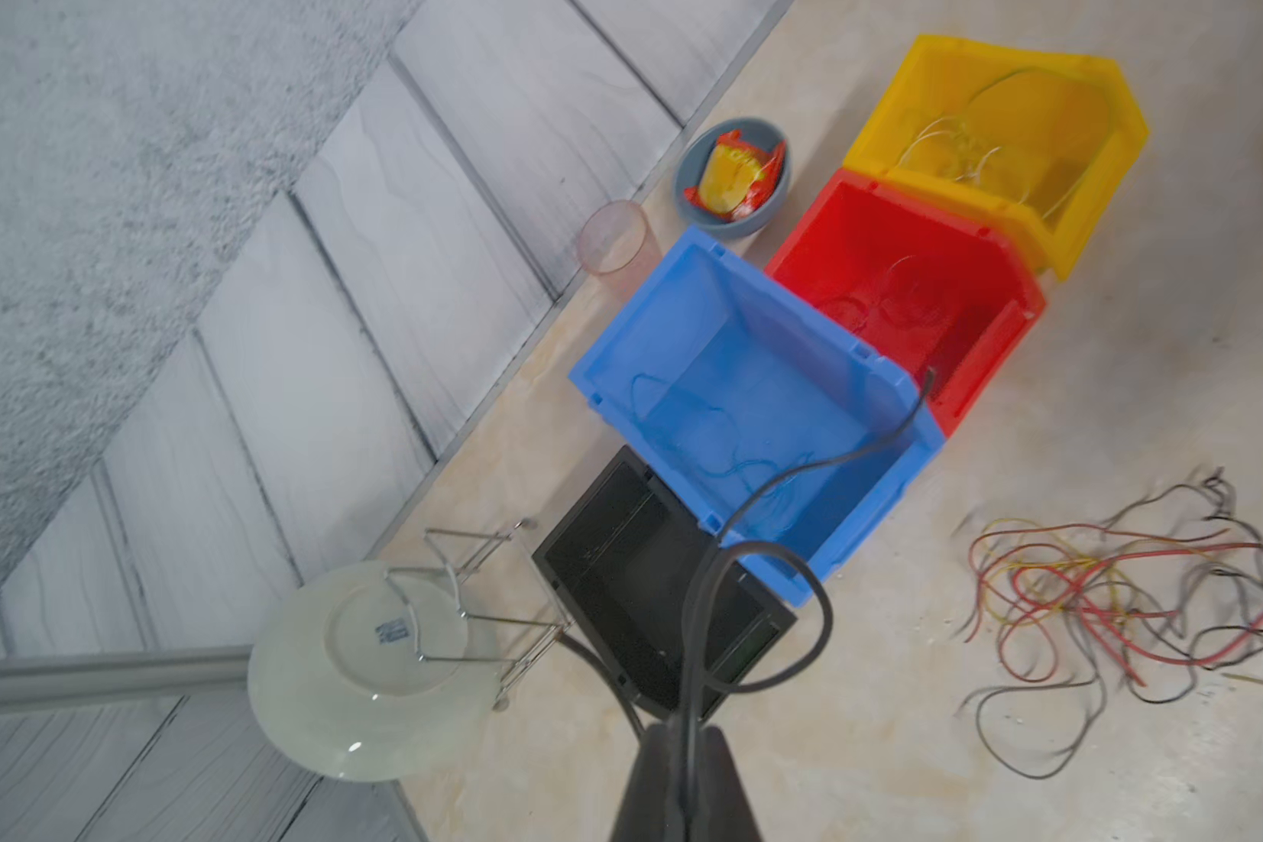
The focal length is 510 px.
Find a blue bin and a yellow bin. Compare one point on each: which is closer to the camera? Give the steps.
Blue bin: at (739, 390), depth ≈ 46.6 cm
Yellow bin: at (1009, 131), depth ≈ 40.5 cm
Comparison: 40.5 < 46.6
Closer to the camera: yellow bin
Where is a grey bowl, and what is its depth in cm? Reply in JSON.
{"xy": [759, 131], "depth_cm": 48.5}
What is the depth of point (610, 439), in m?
0.506
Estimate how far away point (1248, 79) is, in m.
0.389
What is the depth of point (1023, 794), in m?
0.333
